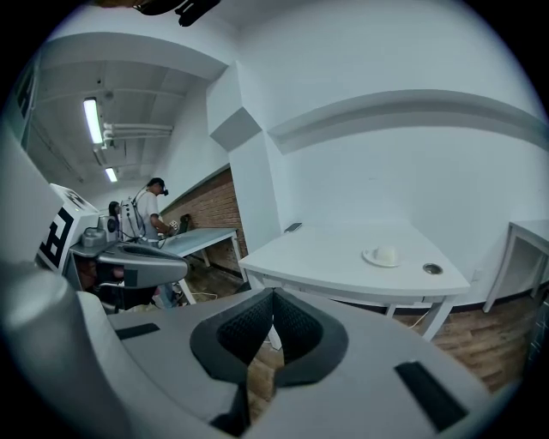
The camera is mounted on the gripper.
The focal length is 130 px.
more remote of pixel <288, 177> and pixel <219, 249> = Pixel <219, 249>.
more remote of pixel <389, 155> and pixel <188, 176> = Pixel <188, 176>.
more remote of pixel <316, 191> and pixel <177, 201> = Pixel <177, 201>.
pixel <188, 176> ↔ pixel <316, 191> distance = 181 cm.
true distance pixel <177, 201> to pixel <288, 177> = 279 cm.
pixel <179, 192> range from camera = 197 cm.
